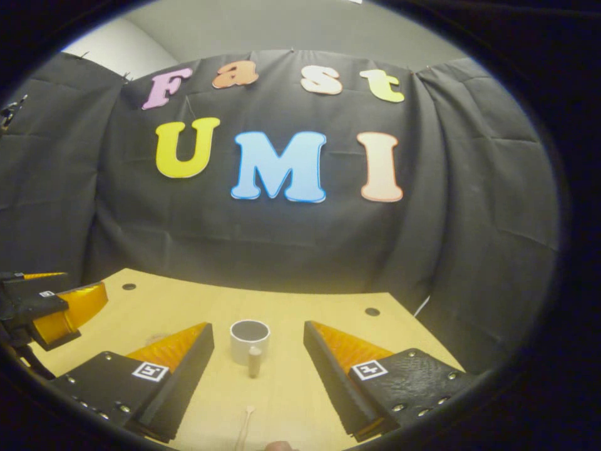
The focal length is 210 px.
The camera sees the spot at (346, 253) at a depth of 73.9 centimeters.
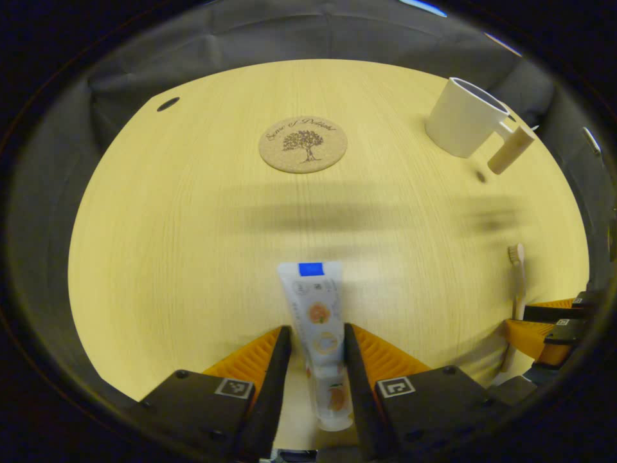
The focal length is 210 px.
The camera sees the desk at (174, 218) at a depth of 16.8 centimeters.
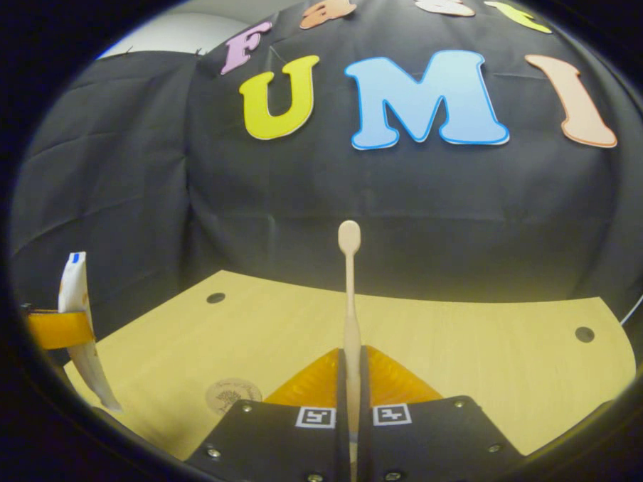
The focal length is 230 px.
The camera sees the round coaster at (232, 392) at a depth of 24.4 centimeters.
